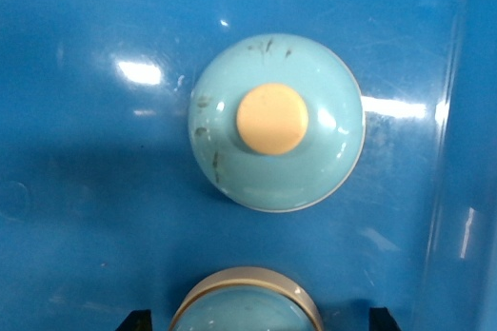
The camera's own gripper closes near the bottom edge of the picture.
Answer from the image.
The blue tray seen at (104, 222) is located 7.8 centimetres from the end effector's fingertips.
